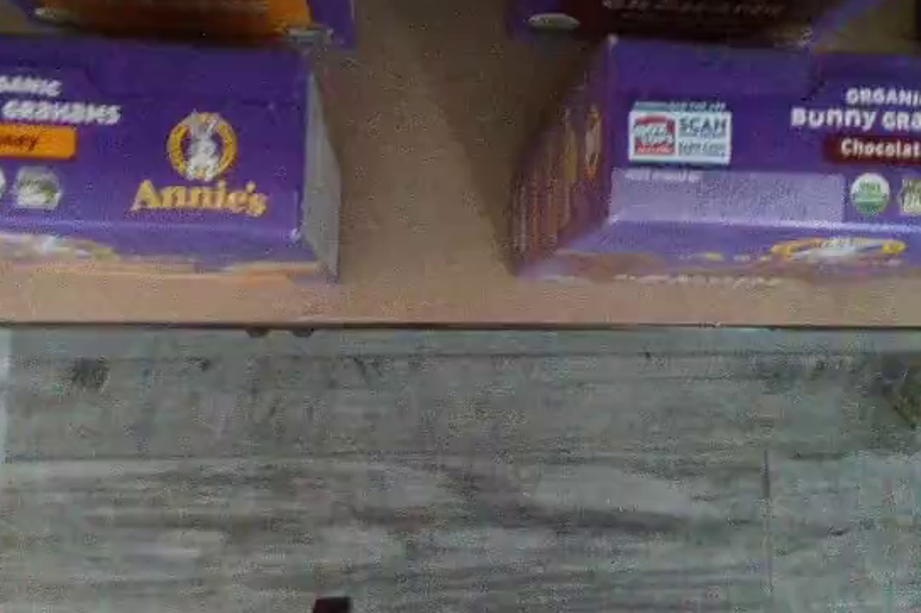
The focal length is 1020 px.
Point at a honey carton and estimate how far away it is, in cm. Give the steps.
Pixel: (100, 139)
Edge pixels: (88, 238), (100, 39)
Size in pixels = √((100 − 88)² + (238 − 39)²) = 199 px
Real size ≈ 4.8 cm
Distance from the camera = focal length × real size / size in pixels = 1020 × 4.8 / 199 = 24.6 cm
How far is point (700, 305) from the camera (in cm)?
44.9
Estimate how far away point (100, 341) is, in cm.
50.3
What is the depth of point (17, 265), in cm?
43.7
